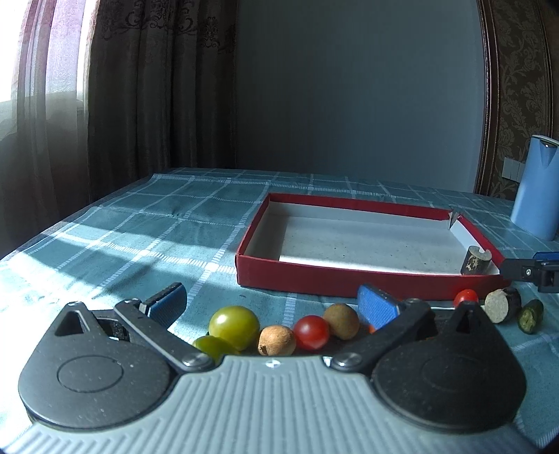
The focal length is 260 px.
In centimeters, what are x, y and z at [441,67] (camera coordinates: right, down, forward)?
(73.8, -68.3, 82.1)

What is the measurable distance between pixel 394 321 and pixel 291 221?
11.73 inches

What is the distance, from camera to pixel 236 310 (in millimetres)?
167

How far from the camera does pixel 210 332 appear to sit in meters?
0.162

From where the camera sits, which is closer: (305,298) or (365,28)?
(305,298)

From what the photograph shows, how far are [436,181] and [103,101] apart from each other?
1.376m

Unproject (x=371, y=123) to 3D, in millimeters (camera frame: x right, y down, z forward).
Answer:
(441, -443, 1059)

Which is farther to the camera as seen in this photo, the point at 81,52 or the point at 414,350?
the point at 81,52

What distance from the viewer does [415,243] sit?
32.4 centimetres

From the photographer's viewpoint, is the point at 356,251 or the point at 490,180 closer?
the point at 356,251

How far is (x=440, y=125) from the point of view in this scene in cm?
91.9

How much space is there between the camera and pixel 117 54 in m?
0.642

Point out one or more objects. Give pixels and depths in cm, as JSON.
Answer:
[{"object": "shallow red box", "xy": [300, 276], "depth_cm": 22.1}, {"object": "cherry tomato", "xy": [312, 332], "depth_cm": 16.6}]

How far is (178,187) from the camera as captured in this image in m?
0.527

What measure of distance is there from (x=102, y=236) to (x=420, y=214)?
478 mm

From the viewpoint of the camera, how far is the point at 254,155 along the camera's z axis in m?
1.342

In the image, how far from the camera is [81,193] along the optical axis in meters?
0.655

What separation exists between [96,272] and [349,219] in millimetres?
344
